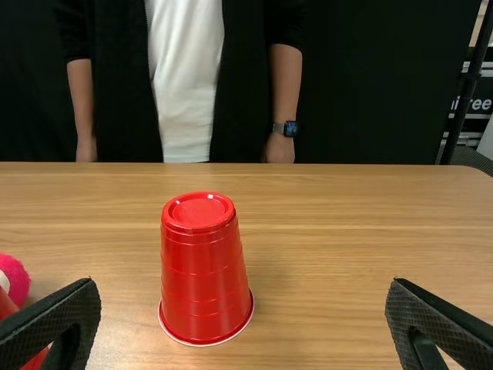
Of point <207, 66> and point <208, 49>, point <207, 66> is lower.
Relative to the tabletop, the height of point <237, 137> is 3.8 centimeters.
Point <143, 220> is 0.0 centimeters above the tabletop.
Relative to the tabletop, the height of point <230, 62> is 19.4 centimeters.
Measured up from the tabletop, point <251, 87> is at 14.3 centimeters.
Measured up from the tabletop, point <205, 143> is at 2.6 centimeters.
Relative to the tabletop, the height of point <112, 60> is 20.2 centimeters.
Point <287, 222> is 0.0 centimeters above the tabletop.
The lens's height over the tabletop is 24.9 centimeters.
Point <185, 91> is 14.0 centimeters above the tabletop.
